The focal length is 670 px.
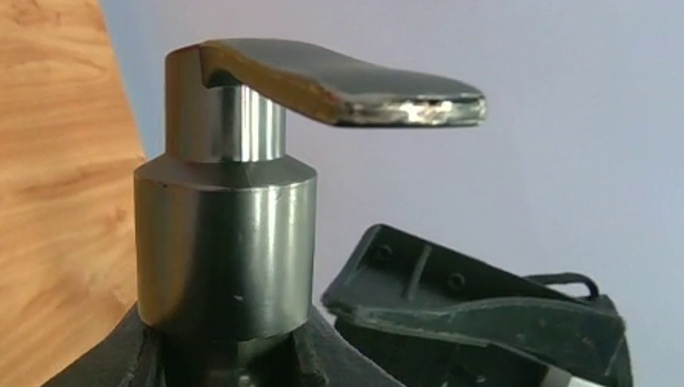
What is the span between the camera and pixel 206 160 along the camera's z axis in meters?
0.101

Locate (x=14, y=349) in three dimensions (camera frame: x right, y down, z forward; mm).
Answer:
(-264, 126, 498)

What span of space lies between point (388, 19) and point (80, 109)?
363 millimetres

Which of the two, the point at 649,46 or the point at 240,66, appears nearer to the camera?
the point at 240,66

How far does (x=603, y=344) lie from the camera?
0.261 meters

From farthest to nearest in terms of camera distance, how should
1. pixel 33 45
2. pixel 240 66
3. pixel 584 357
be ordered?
pixel 33 45 > pixel 584 357 > pixel 240 66

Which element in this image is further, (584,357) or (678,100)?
(678,100)

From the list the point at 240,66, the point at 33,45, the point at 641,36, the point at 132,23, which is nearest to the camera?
the point at 240,66

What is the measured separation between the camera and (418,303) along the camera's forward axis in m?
0.252

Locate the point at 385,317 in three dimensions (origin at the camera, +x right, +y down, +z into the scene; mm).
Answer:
(13, 40, 219)

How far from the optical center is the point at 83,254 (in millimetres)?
623

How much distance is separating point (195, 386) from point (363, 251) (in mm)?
161

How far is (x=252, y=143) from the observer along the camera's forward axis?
10.1 centimetres

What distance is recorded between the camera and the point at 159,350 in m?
0.099

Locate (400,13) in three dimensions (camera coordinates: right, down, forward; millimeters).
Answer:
(62, -206, 785)

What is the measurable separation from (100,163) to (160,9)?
0.240 meters

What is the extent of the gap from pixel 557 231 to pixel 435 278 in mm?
569

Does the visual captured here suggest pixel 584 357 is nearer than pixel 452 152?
Yes

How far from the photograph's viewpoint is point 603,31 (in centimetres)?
76.1

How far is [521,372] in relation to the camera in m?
0.276

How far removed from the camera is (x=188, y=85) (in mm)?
100

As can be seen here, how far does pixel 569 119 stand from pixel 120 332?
0.737 metres

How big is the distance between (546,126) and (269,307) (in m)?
0.725
